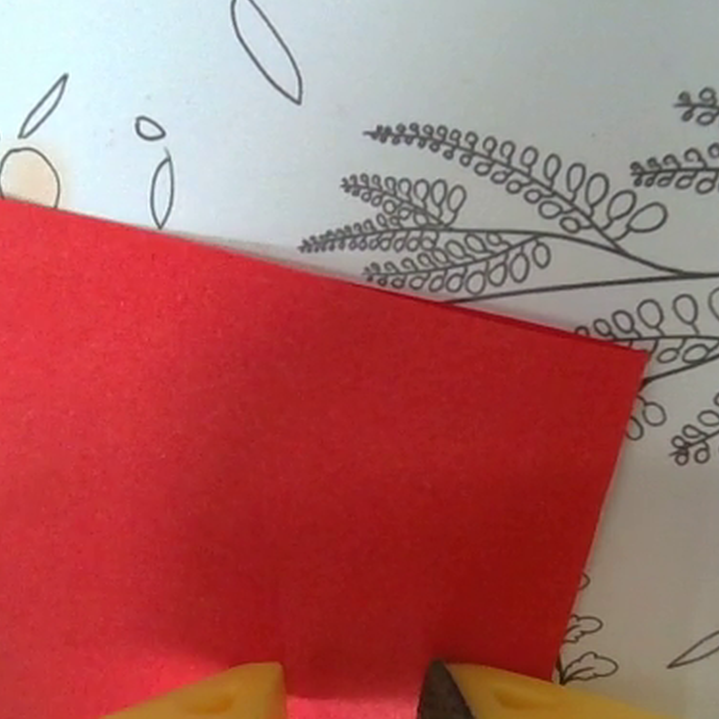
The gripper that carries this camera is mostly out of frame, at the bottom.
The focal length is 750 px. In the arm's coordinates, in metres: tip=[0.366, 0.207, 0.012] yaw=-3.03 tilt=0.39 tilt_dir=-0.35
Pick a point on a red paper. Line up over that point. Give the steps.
Red paper: pixel (173, 460)
Spot straight below the gripper: (367, 693)
Offset right in the picture ≈ -0.024 m
Offset up in the picture ≈ 0.029 m
Picture right, in the arm's axes = (cos(yaw), sin(yaw)) = (cos(-3.03), sin(-3.03)) = (-0.994, -0.111)
Picture up, in the arm's axes = (-sin(yaw), cos(yaw)) = (0.111, -0.994)
Move = offset right · picture right + offset up · picture up = -0.024 · (-0.994, -0.111) + 0.029 · (0.111, -0.994) = (0.027, -0.026) m
New position = tip + move = (0.366, 0.207) + (0.027, -0.026) = (0.393, 0.181) m
Length of the move = √(0.027² + (-0.026)²) = 0.037 m
Lined up to begin with (within 0.02 m)? 0.037 ≥ 0.02, so no
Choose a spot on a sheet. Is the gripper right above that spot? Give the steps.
Sheet: pixel (200, 91)
Spot straight below the gripper: (367, 693)
Offset right in the picture ≈ -0.017 m
Offset up in the picture ≈ 0.070 m
Picture right, in the arm's axes = (cos(yaw), sin(yaw)) = (cos(-3.03), sin(-3.03)) = (-0.994, -0.111)
Picture up, in the arm's axes = (-sin(yaw), cos(yaw)) = (0.111, -0.994)
Move = offset right · picture right + offset up · picture up = -0.017 · (-0.994, -0.111) + 0.070 · (0.111, -0.994) = (0.025, -0.068) m
New position = tip + move = (0.366, 0.207) + (0.025, -0.068) = (0.391, 0.139) m
Length of the move = √(0.025² + (-0.068)²) = 0.072 m
Lined up (within 0.02 m)? 0.072 ≥ 0.02, so no
